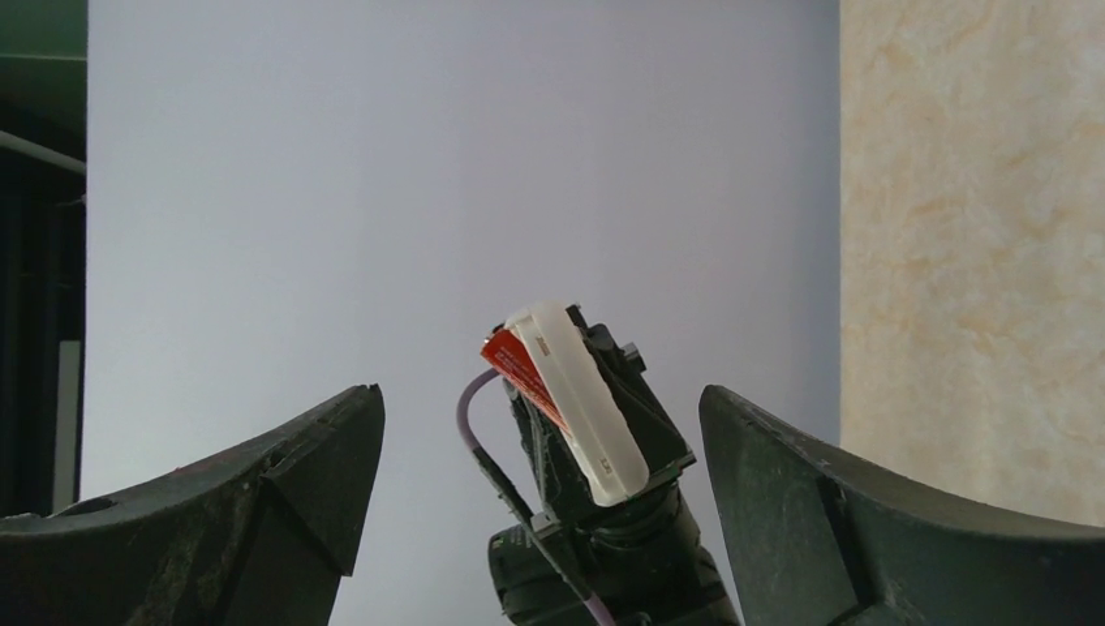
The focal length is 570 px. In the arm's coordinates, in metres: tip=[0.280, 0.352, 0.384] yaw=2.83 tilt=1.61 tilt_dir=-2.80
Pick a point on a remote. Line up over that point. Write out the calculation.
Remote: pixel (580, 404)
Where the gripper would land: (537, 394)
Error right in the picture ≈ 0.000 m
Error up in the picture ≈ -0.018 m
Picture right, in the arm's axes = (cos(yaw), sin(yaw)) = (cos(2.83), sin(2.83)) = (-0.952, 0.307)
Picture up, in the arm's axes = (-sin(yaw), cos(yaw)) = (-0.307, -0.952)
Move = error right × picture right + error up × picture up = 0.000 × (-0.952, 0.307) + (-0.018) × (-0.307, -0.952) = (0.006, 0.017) m
Goal = tip + move = (0.280, 0.352) + (0.006, 0.017) = (0.286, 0.369) m
Length of the move = √(0.006² + 0.017²) = 0.018 m
Lined up before moving (within 0.02 m)? 0.018 < 0.02, so yes
